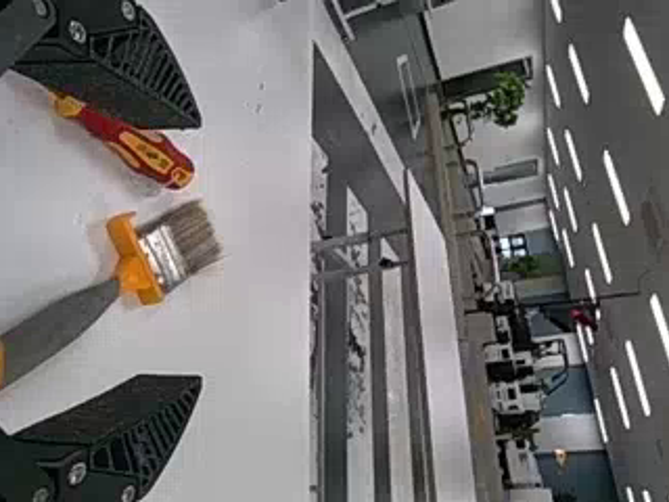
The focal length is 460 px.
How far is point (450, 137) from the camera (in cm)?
917.6
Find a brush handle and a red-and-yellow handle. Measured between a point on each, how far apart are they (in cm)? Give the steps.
Brush handle: pixel (44, 333), depth ≈ 23.8 cm
Red-and-yellow handle: pixel (143, 149), depth ≈ 31.8 cm
Gap across the image ≈ 11.6 cm
Depth gap = 31.8 − 23.8 = 8.0 cm
Distance = √(gap across the image² + depth gap²) = √(11.6² + 8.0²) = 14.1 cm
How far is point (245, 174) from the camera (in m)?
0.492
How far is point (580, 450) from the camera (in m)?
11.367
